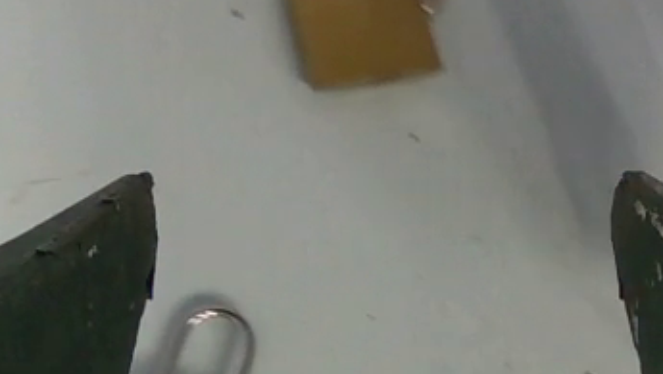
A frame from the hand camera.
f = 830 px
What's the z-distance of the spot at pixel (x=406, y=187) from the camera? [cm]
The camera is 36.8 cm from the spot at pixel (x=406, y=187).
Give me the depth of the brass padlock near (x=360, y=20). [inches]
That's 14.1 in.
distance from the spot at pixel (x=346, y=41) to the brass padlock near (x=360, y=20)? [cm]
Straight line: 1.2 cm.
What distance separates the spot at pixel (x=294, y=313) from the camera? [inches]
Looks like 13.1 in.
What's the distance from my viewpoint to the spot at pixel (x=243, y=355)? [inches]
Roughly 12.5 in.
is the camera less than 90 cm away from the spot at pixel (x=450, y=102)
yes
